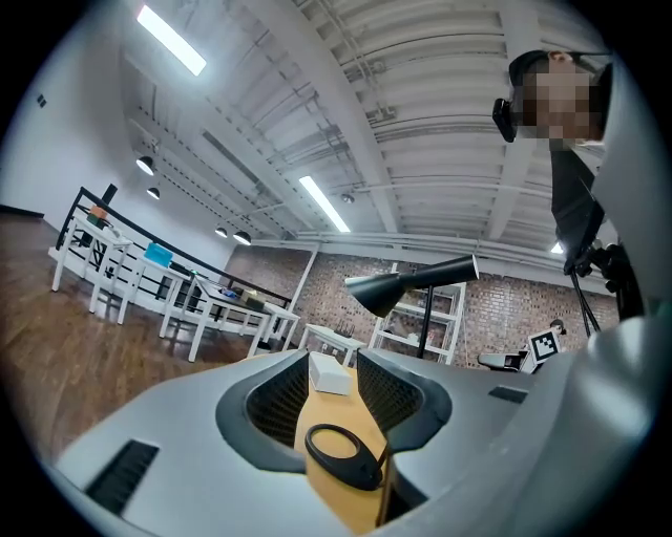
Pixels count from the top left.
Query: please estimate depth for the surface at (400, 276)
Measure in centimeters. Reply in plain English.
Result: 34 centimetres from the camera.
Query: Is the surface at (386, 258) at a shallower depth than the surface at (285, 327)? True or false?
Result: true
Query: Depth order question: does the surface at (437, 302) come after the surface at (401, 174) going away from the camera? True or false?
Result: true
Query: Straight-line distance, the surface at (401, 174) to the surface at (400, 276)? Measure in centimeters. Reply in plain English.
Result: Approximately 211 centimetres.
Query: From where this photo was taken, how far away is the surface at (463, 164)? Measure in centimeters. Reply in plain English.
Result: Estimated at 131 centimetres.
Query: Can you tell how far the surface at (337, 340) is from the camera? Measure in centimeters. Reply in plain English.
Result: The camera is 191 centimetres from the surface at (337, 340).
